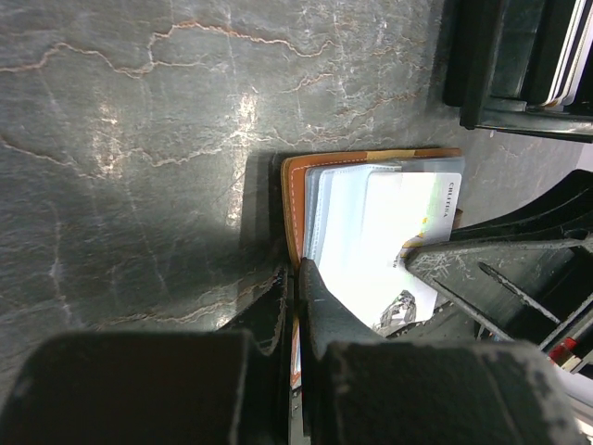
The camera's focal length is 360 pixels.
Prompt: How far does the camera sit from pixel (x=349, y=95)? Measure in inches. Tell me briefly.
Response: The camera sees pixel (x=349, y=95) at a depth of 6.1 inches.

Prompt: So how far is pixel (x=484, y=22) from pixel (x=168, y=188)? Measure in inches. Tell me briefly.
Response: The segment joining pixel (x=484, y=22) and pixel (x=168, y=188) has a length of 6.6 inches.

Prompt: ok so pixel (x=28, y=66) and pixel (x=400, y=109), which one is further away from the camera in this shot
Tell me briefly.
Response: Measured from the camera, the farther of pixel (x=28, y=66) and pixel (x=400, y=109) is pixel (x=400, y=109).

Prompt: I need to know: is pixel (x=285, y=126) nearer the camera than pixel (x=537, y=86) is?
Response: yes

